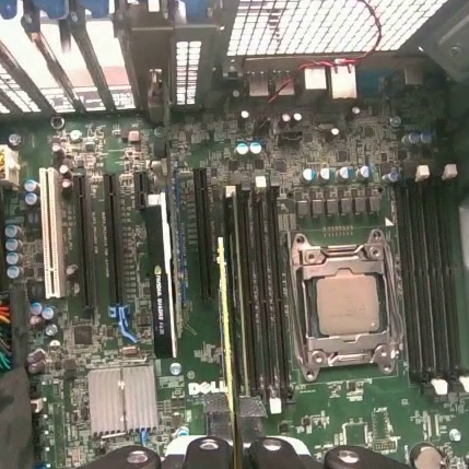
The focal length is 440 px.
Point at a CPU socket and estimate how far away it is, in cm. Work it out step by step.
Location: (346, 317)
Opposite edges: (337, 245), (350, 364)
Apparent size = √((350 - 337)² + (364 - 245)²) = 120 px
Physical size ≈ 8.4 cm
Depth = focal length × physical size / apparent size = 440 × 8.4 / 120 = 30.8 cm
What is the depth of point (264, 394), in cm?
29.2
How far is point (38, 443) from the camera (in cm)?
28.9
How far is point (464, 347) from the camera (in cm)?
30.8
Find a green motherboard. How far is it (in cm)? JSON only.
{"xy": [373, 408], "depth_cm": 30.5}
